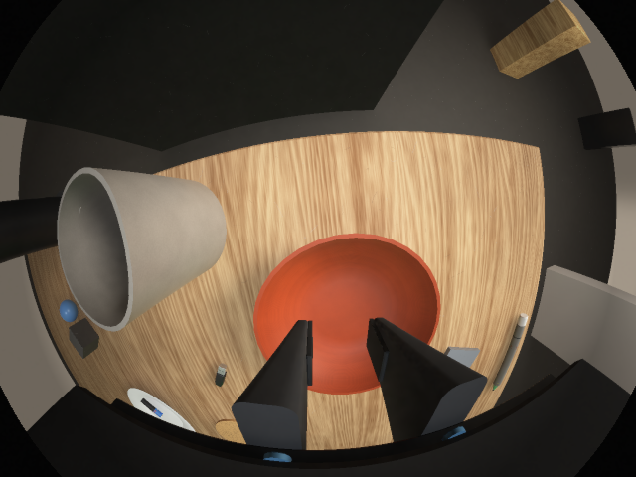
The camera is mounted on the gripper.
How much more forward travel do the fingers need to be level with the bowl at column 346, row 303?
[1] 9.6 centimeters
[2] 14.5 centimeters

1

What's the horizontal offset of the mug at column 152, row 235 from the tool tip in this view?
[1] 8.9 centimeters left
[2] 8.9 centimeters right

1

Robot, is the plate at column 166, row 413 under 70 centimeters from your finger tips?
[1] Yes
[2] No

1

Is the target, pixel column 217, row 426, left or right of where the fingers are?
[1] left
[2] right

1

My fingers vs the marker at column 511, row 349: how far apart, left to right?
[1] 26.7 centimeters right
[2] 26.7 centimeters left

1

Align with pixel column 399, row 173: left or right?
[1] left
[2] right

2

